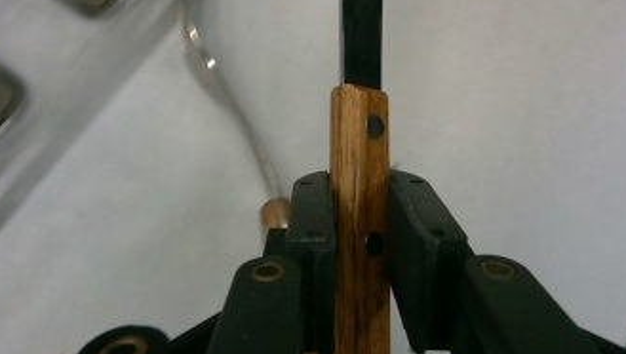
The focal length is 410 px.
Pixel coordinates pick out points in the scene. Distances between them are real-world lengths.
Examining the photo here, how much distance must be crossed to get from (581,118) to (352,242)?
0.455 feet

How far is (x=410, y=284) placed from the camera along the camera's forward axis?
0.251 ft

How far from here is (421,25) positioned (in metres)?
0.172

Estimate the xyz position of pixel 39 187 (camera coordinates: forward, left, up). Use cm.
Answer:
(15.2, 10.0, -0.4)

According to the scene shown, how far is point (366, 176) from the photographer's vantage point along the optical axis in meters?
0.081

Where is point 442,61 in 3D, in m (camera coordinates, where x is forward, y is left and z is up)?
(0.170, -0.054, 0.048)

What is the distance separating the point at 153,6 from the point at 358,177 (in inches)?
5.25

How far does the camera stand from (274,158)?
0.158 meters

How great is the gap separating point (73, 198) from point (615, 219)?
20.7 cm

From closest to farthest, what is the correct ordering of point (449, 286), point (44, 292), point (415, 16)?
point (449, 286) → point (44, 292) → point (415, 16)

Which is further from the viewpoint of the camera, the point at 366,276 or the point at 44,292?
the point at 44,292

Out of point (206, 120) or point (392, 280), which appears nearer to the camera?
point (392, 280)

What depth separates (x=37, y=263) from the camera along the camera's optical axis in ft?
0.480

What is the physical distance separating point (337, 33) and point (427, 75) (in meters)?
0.041

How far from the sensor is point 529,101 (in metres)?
0.168

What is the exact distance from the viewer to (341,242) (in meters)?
0.085

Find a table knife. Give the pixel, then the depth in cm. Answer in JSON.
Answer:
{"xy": [358, 139], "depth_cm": 8.0}

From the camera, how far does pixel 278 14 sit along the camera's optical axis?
17.0 cm
